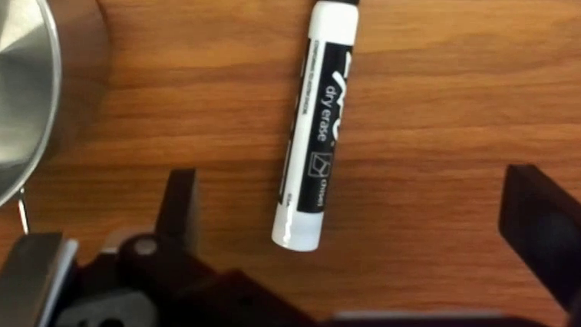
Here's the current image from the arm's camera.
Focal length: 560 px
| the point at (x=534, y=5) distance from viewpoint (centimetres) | 21.7 |
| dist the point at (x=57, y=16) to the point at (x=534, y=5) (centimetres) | 17.3 |
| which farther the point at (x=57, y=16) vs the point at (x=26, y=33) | point at (x=26, y=33) |
